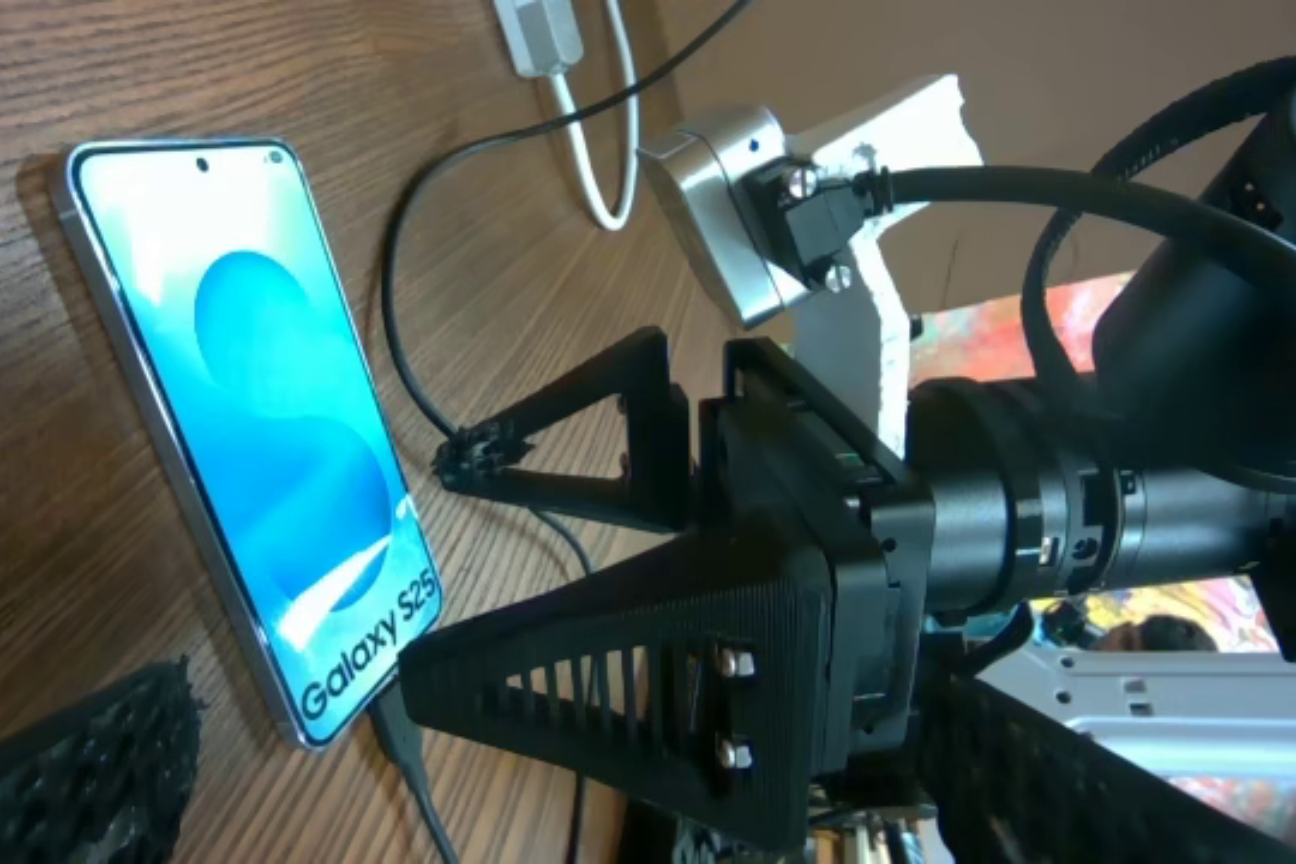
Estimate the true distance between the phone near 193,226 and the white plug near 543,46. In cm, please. 25.6 centimetres.
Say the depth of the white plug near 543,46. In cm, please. 37.5 centimetres.
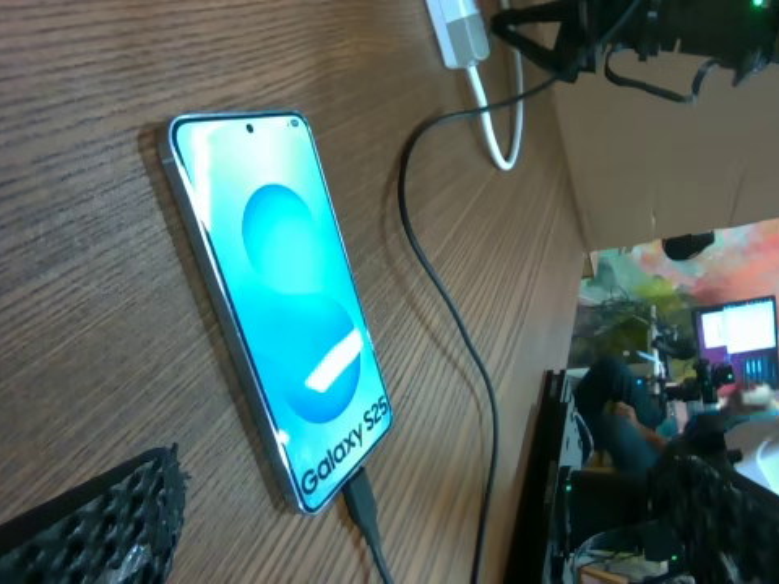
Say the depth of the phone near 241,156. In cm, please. 18.1 centimetres.
